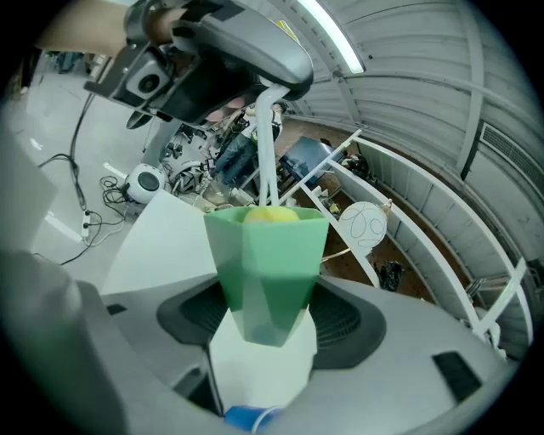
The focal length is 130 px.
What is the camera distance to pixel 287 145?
11.614 ft

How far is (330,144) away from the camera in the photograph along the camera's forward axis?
6.129 ft

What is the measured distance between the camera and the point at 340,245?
149.7cm

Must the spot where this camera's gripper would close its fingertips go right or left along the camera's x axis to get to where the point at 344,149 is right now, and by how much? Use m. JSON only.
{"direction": "right", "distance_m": 0.827}

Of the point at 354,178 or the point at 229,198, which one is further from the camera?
the point at 229,198

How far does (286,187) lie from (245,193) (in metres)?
0.83

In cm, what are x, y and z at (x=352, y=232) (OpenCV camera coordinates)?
(21.2, 5.0, 29.8)

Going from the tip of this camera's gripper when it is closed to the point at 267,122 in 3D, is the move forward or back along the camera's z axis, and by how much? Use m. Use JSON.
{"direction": "back", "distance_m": 0.031}

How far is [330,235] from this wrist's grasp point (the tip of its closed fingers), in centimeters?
175.6

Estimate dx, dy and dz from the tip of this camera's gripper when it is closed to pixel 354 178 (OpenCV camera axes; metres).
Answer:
(0.791, -0.377, 0.957)

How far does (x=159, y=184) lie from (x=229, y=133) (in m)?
2.09

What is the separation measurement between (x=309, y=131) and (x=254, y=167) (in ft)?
6.59

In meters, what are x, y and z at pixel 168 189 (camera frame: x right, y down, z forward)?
(-1.139, -0.270, 1.202)

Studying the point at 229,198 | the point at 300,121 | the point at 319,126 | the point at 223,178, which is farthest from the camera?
the point at 300,121

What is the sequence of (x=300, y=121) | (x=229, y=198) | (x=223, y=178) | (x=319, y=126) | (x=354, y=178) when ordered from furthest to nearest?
(x=300, y=121), (x=319, y=126), (x=223, y=178), (x=229, y=198), (x=354, y=178)

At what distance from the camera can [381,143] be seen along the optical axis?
1618 millimetres

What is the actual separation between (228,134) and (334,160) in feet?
7.11

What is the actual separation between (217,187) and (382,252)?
2221 mm

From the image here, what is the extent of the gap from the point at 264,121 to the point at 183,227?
0.29 metres

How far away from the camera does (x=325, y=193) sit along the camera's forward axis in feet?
4.88

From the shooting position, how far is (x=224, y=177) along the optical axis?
7.155 feet

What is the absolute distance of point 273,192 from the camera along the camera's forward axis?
0.09 metres

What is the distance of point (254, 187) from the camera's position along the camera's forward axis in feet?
11.20

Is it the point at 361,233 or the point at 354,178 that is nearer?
the point at 361,233

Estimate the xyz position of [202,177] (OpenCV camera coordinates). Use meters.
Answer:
(-0.819, -0.435, 1.413)

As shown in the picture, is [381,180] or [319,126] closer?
[381,180]

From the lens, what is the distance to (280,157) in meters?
2.81
